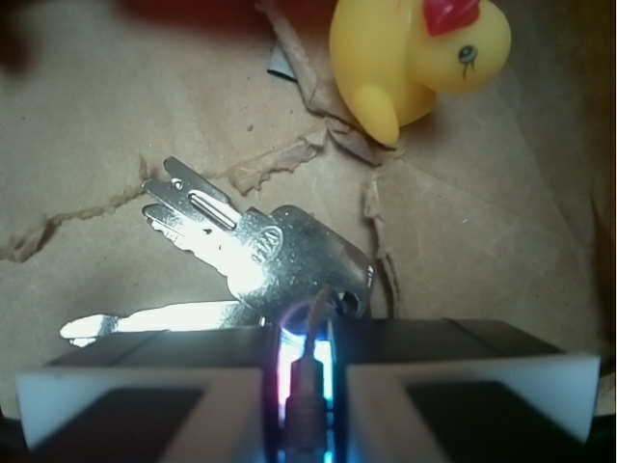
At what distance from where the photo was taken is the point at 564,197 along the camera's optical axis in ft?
0.267

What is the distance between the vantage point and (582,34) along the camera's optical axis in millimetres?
72

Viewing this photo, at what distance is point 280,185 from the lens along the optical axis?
7.2cm

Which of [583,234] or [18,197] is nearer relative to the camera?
[18,197]

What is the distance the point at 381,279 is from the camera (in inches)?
2.89

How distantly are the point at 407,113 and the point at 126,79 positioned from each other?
6.1 cm

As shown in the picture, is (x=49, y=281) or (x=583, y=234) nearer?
(x=49, y=281)

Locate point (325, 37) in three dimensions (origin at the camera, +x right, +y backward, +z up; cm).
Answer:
(0.7, -7.1, 4.6)

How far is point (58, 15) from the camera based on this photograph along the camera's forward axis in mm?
66

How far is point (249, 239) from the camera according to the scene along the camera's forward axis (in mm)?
69

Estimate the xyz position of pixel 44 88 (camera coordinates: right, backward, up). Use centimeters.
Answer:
(-5.4, -6.4, 3.2)

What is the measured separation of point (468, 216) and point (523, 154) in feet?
0.083

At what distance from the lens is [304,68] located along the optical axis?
0.072 m

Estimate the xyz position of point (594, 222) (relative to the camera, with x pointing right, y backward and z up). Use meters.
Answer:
(0.083, -0.080, 0.004)

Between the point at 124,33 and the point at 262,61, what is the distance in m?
0.032

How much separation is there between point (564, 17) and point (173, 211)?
11.1cm

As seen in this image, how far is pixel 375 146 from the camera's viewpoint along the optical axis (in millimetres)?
74

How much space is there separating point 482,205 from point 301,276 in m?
0.050

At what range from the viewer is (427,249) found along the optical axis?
0.076m
